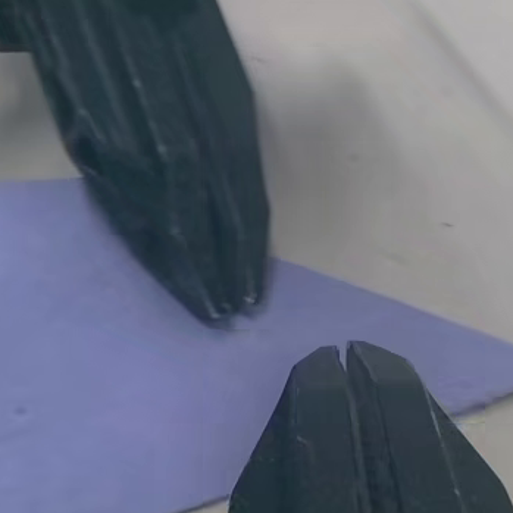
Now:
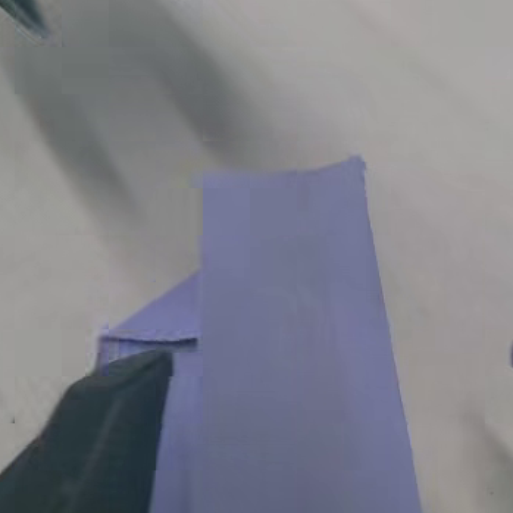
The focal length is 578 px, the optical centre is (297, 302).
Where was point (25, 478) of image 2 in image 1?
on the gripper
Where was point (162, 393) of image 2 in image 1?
on the gripper
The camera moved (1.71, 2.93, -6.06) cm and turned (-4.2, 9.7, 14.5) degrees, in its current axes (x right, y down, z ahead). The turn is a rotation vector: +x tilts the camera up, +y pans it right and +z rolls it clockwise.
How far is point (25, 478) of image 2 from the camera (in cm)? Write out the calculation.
Match in image 1: it moves with the camera, so can't triangulate
Depth by eye ≈ 6.3 cm
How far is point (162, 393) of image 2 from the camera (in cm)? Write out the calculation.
Match in image 1: it moves with the camera, so can't triangulate
Depth by eye ≈ 9.5 cm
